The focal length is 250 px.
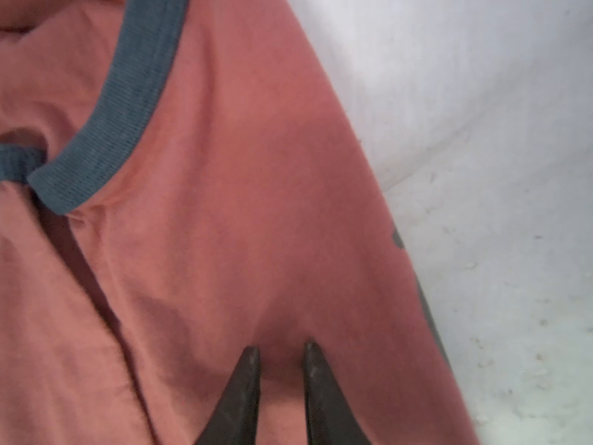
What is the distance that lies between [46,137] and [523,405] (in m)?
0.205

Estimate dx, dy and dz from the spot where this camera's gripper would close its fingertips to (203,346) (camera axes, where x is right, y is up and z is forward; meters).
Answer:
(-0.030, 0.004, 0.000)

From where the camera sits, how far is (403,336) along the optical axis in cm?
8.9

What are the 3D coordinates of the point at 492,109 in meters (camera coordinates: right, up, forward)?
(0.066, 0.036, 0.089)

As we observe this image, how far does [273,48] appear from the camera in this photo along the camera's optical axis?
0.087 m

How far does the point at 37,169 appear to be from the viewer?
9.5 centimetres

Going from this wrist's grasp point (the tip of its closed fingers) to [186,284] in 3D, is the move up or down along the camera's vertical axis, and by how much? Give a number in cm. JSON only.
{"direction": "up", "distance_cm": 2.7}

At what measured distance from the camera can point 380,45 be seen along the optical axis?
3.58 inches

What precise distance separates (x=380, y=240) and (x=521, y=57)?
7.3 cm

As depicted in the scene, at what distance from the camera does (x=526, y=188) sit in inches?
3.49

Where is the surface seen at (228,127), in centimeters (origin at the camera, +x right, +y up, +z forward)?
(-2.5, 3.3, 9.1)

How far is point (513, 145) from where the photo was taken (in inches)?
3.48

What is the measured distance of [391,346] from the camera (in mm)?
89

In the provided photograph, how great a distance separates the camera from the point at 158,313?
0.096 metres

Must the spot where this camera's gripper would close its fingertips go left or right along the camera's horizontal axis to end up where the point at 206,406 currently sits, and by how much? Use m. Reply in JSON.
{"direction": "left", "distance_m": 0.029}

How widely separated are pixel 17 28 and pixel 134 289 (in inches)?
4.62

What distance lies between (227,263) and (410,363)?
7.2 centimetres

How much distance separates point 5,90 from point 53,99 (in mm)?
21

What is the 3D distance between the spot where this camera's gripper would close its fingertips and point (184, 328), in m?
0.040

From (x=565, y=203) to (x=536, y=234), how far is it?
0.012m

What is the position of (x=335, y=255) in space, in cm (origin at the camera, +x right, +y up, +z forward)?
(1.3, -1.1, 9.0)

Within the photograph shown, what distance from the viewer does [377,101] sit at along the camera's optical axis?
0.092 m
